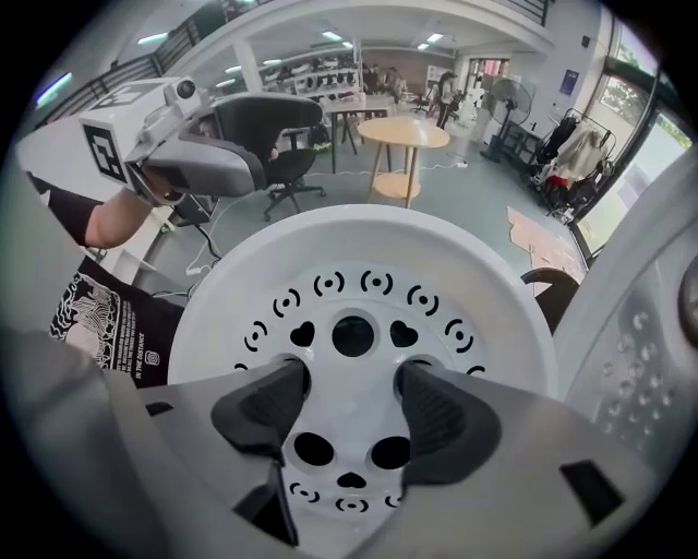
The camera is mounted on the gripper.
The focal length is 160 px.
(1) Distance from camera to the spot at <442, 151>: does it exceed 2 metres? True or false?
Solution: True
